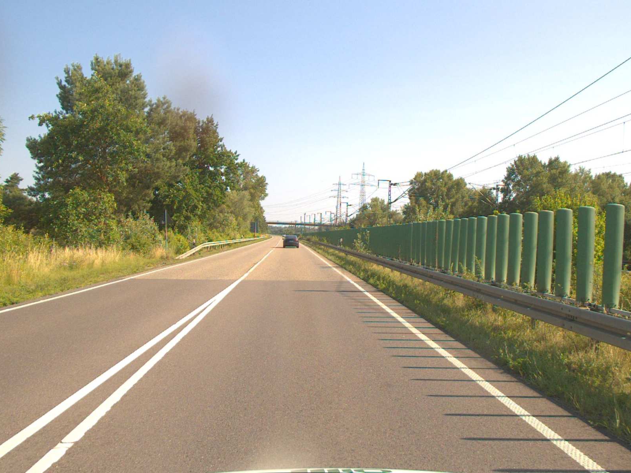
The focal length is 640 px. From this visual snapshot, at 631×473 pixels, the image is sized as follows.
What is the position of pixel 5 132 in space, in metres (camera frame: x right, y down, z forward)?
(-9.05, -2.89, 18.49)

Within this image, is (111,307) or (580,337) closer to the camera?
(580,337)

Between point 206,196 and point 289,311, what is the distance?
4812 cm

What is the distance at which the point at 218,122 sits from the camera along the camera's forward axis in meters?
60.9

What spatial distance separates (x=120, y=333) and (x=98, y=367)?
2560 mm

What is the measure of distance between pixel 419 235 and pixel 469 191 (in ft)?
205

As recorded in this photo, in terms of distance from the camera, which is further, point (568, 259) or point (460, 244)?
point (460, 244)

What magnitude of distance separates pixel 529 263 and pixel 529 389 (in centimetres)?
422

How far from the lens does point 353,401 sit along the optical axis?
6.05 m

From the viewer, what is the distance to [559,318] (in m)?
8.35

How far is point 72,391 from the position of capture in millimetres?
6146

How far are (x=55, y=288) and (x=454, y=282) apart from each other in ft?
32.9

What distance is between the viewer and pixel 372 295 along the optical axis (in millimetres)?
16010

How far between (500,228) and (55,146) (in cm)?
2567

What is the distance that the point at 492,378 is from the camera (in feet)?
23.1

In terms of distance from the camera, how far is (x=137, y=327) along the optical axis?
1039cm

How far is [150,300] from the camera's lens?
14391 mm

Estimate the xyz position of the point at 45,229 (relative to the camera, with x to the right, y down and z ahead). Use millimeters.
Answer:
(-13339, -350, 31265)

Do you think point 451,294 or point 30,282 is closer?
point 451,294

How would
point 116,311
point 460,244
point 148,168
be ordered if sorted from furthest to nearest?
point 148,168
point 460,244
point 116,311

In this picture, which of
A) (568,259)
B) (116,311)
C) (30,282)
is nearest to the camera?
(568,259)

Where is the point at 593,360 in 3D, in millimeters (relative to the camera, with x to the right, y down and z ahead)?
(3175, 1345, 7315)

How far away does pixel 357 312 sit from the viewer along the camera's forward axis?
12.6 meters
